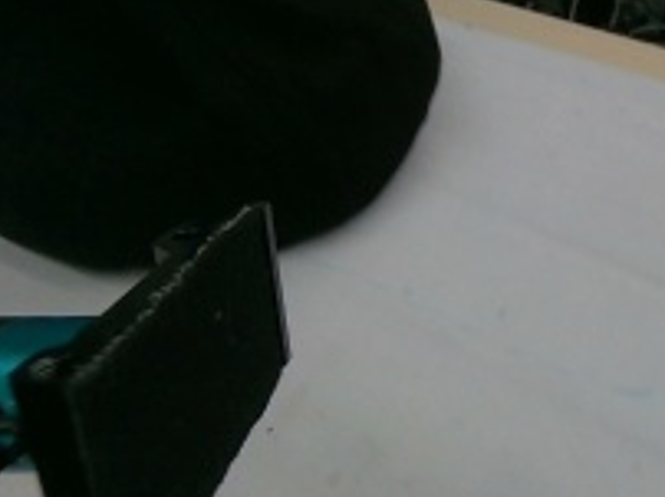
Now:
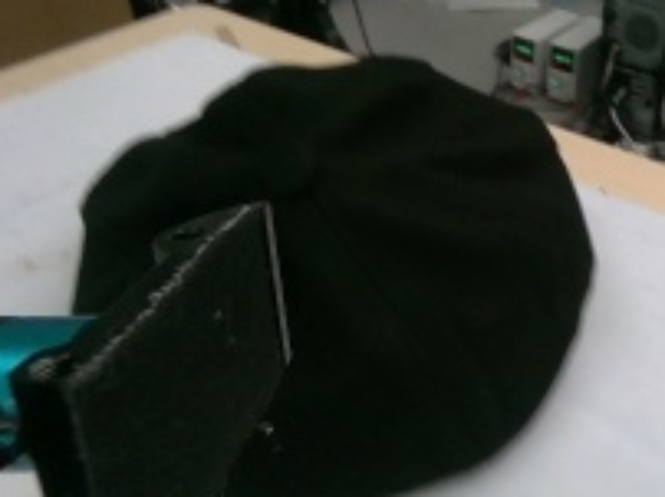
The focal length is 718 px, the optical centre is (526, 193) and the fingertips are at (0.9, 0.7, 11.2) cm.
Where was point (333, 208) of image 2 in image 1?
out of view
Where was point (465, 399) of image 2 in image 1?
[310, 158]
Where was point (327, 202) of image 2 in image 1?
out of view
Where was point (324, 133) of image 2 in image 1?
out of view
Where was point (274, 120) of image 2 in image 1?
out of view
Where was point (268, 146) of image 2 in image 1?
out of view
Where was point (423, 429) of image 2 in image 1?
[270, 184]
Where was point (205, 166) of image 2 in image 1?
out of view
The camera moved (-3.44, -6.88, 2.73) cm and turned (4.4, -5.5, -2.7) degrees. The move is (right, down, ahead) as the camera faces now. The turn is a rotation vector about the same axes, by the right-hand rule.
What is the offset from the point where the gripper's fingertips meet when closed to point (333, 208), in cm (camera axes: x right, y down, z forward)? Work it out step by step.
Match in image 1: out of view, so can't triangulate
Depth by eye ≈ 24.2 cm
Right of the camera = (x − centre x) × depth / focal length = (333 − 526) × 24.2 / 718 = -6.5 cm
Down from the camera = (y − centre y) × depth / focal length = (208 − 193) × 24.2 / 718 = 0.5 cm
Offset = (right, down, depth) − fingertips = (-6.5, 0.5, 24.2) − (0.9, 0.7, 11.2) = (-7.4, -0.2, 13.0) cm
Between the fingers? no
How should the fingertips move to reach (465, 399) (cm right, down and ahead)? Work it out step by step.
Match in image 1: (310, 158)
Lens distortion: small
Corrected for the turn = (310, 158) rotated by (-4.4, 5.5, 2.7) degrees = (384, 205)
Parallax in y = 205 − 399 = -194 px
Pixels from centre = 205 − 193 = 12 px
Depth = (focal length × move down − pixels from centre × move ahead) / parallax = (718 × (-6.88) − 12 × 2.73) / (-194) = (-4939.84 − 32.76) / (-194) = -4972.6 / (-194) = 25.6 cm
Right of the camera = (x − centre x) × depth / focal length = (465 − 526) × 25.6 / 718 = -2.2 cm
Down from the camera = (y − centre y) × depth / focal length = (399 − 193) × 25.6 / 718 = 7.3 cm
Offset = (right, down, depth) − fingertips = (-2.2, 7.3, 25.6) − (0.9, 0.7, 11.2) = (-3.1, 6.6, 14.4) cm
Between the fingers? no
